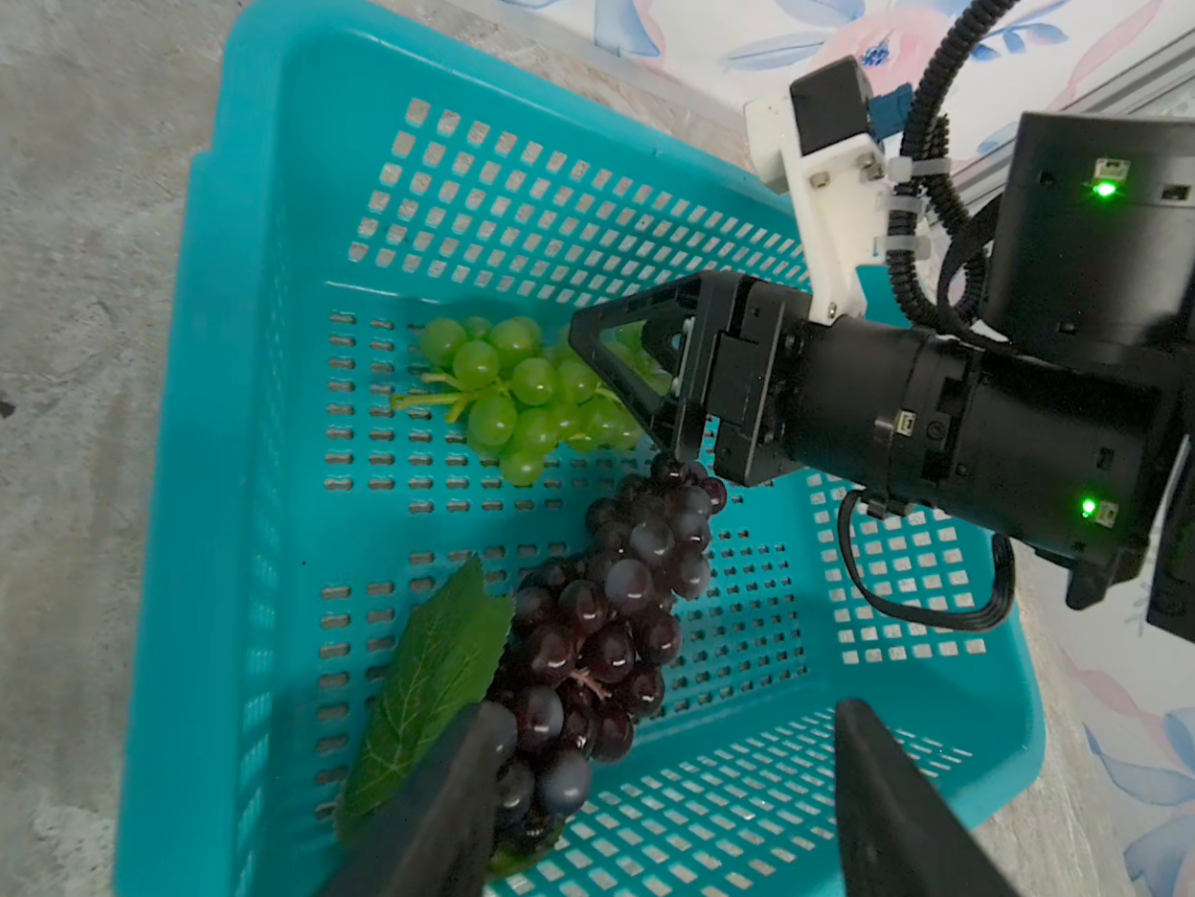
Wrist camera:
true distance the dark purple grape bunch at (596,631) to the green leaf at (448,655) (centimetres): 5
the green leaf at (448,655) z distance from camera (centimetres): 21
